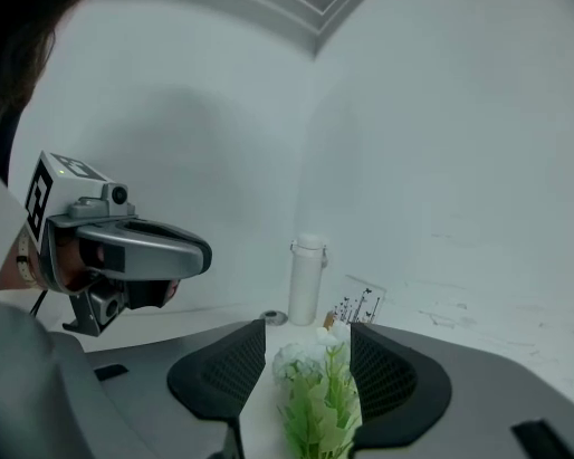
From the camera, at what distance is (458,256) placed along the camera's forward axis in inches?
5.86

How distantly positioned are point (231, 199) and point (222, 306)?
0.271m

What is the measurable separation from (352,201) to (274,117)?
0.318 meters

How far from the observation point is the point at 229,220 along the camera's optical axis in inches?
15.68

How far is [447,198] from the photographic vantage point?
16.6 centimetres

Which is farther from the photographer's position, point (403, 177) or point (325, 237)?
point (325, 237)

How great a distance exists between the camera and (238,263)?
0.418 metres

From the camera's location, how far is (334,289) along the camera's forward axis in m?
0.325

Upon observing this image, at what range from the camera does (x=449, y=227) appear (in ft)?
0.532

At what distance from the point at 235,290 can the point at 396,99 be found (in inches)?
21.70

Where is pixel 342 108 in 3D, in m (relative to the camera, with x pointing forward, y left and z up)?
(0.343, -0.125, 0.290)

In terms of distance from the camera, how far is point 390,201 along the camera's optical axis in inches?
9.53

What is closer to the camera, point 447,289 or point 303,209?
point 447,289

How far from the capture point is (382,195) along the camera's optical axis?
255 millimetres

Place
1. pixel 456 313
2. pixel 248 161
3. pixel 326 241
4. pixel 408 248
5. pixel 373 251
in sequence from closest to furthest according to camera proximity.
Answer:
pixel 456 313 → pixel 408 248 → pixel 373 251 → pixel 326 241 → pixel 248 161

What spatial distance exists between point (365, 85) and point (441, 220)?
0.329m

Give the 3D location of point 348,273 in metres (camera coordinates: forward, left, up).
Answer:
(0.301, -0.117, -0.083)
